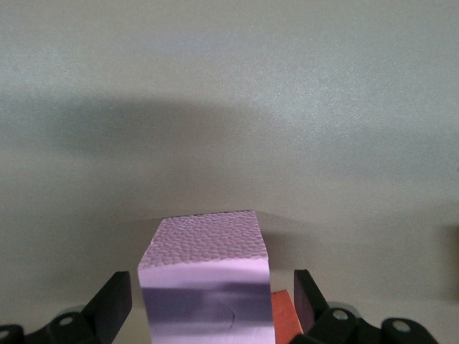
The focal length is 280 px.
[INFO] fingertip-to-pink block at [205, 279] distance: 0.04 m
